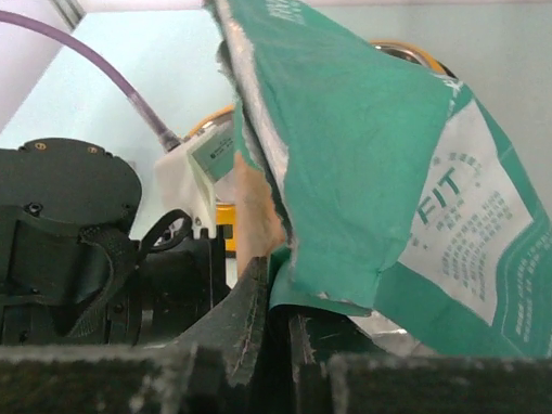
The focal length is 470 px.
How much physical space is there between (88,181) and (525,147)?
1.512ft

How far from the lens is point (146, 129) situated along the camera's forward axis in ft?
2.138

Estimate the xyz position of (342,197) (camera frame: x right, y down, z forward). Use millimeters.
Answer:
(15, -2, 106)

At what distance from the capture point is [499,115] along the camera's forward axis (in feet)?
1.726

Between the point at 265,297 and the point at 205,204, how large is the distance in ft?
0.559

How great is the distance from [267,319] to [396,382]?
0.066m

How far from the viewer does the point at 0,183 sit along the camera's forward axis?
6.96 inches

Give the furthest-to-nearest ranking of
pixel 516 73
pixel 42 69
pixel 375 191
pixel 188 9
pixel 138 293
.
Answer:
pixel 42 69 > pixel 188 9 > pixel 516 73 > pixel 138 293 > pixel 375 191

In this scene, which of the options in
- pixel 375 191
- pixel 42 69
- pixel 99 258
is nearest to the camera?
pixel 375 191

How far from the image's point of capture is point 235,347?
8.0 centimetres

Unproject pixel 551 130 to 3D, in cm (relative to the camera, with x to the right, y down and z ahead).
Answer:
(29.8, -8.3, 50.0)

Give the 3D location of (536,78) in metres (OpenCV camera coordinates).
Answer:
(0.305, -0.150, 0.543)

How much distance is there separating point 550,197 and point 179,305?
38.9 cm

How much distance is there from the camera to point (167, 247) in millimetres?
282

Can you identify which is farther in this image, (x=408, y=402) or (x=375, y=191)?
(x=375, y=191)

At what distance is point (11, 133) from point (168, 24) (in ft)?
1.001

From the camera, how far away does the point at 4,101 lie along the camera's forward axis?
30.92 inches

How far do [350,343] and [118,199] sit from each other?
0.468ft

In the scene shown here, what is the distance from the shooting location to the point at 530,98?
0.529 metres

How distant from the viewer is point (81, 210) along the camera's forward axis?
0.185m

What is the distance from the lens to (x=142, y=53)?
75.4 centimetres

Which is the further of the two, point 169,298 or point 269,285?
point 169,298

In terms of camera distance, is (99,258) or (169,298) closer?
(99,258)
